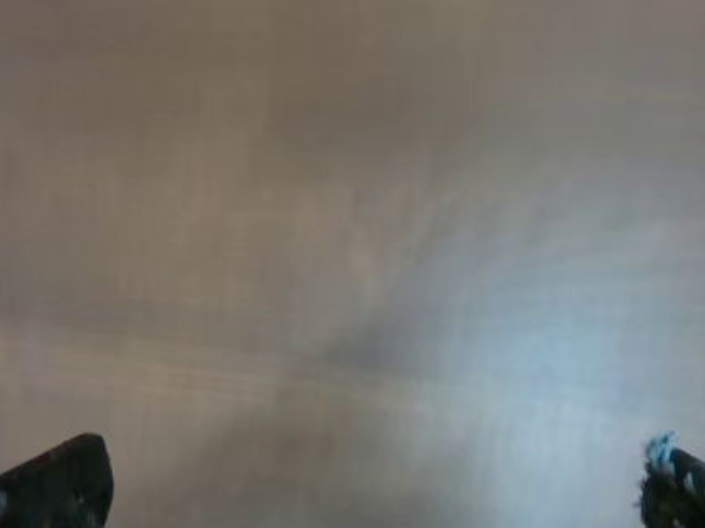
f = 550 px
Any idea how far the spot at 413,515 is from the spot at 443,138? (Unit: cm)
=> 24.9 centimeters
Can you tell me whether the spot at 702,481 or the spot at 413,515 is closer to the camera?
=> the spot at 702,481
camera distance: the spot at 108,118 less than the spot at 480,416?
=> no
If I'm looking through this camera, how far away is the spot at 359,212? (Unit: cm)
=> 38.0 centimeters
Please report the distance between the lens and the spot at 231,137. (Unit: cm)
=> 41.0 centimeters
